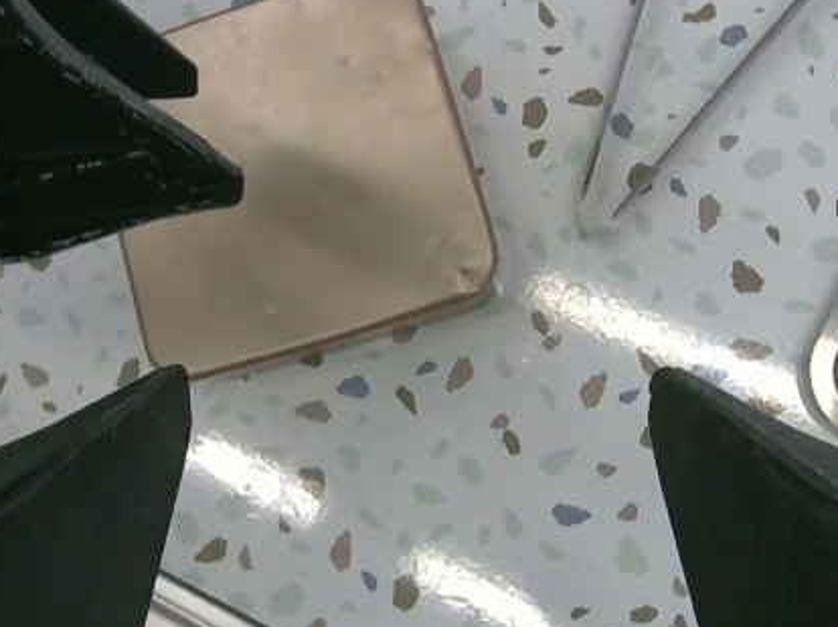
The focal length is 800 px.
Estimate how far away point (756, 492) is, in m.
0.103
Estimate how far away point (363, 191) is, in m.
0.392
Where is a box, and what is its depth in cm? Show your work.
Pixel: (310, 191)
Edges: (237, 9), (335, 343)
Apparent size = √((335 - 237)² + (343 - 9)²) = 348 px
Physical size ≈ 18.1 cm
Depth = focal length × physical size / apparent size = 800 × 18.1 / 348 = 41.6 cm
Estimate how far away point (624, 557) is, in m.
0.410
